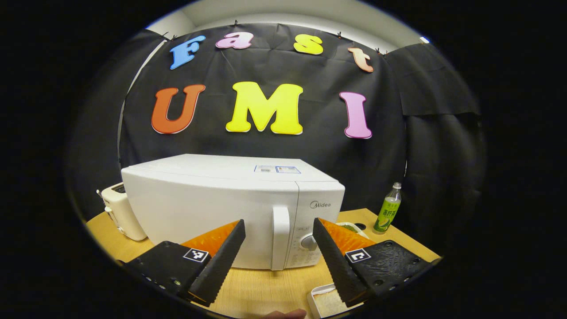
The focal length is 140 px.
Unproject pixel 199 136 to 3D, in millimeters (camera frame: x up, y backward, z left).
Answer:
(124, -531, 359)

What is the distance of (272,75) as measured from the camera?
1.873 feet

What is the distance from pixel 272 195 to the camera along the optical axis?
0.554ft

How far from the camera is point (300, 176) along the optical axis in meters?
0.225

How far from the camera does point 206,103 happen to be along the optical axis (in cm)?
52.6

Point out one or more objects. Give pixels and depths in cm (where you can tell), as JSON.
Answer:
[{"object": "white microwave", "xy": [212, 208], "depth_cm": 16.3}, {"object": "white container", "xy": [325, 301]}, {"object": "wooden table", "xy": [261, 290]}, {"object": "white toaster", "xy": [118, 210]}]

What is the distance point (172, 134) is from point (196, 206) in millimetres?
556

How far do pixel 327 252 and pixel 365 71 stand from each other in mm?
971

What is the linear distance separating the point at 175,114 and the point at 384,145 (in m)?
1.060

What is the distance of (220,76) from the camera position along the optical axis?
52.6 cm

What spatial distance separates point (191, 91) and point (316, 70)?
0.648 meters

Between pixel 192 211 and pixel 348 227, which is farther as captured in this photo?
pixel 348 227

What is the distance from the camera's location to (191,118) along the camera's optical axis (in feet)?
1.688

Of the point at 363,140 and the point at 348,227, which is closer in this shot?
the point at 348,227

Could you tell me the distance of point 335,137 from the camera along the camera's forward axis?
588 mm

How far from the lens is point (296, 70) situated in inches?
22.94

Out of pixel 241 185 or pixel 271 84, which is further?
pixel 271 84

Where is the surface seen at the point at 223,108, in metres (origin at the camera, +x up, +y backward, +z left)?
(0.267, -0.544, 0.257)
